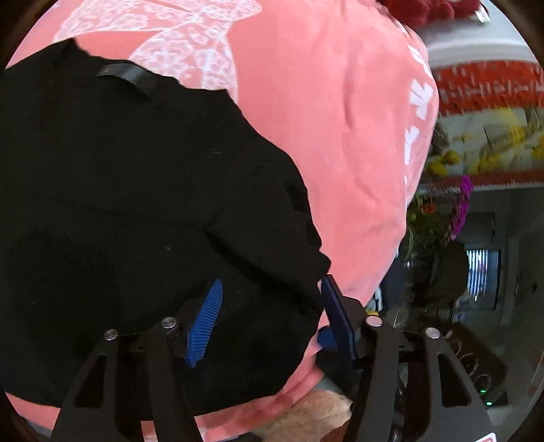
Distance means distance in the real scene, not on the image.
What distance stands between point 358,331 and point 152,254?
11.9 centimetres

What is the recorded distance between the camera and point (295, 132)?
23.7 centimetres

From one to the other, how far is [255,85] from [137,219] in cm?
17.4

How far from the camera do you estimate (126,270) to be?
0.341ft

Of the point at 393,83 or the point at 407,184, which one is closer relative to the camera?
the point at 393,83

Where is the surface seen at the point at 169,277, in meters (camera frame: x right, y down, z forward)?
(-0.066, 0.032, 0.120)

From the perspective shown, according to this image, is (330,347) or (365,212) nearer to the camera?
(330,347)

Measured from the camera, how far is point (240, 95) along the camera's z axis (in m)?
0.170

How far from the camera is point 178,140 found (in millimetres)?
121

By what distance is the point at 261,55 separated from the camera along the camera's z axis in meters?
0.191

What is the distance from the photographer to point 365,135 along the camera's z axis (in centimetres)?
36.4

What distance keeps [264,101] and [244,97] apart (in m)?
0.029

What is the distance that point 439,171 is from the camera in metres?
1.297

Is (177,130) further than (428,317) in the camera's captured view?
No

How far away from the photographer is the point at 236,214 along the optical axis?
147 mm

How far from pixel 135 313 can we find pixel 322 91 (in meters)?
0.394

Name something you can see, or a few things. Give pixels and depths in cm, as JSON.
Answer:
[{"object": "pink blanket", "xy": [340, 102], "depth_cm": 35.3}]

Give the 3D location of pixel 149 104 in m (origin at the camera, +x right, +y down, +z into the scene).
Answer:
(-0.083, -0.082, 0.106)
